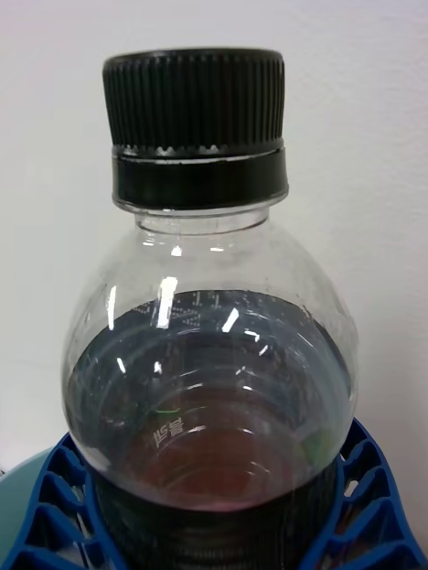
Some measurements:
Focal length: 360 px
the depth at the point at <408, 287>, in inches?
11.1 in.
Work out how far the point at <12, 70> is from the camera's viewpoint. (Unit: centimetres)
31.5 cm.
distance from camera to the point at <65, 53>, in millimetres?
295 mm.
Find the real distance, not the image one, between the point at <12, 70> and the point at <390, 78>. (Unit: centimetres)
31.1 cm.
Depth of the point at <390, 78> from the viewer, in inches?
9.5 in.
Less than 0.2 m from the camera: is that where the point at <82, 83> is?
No.
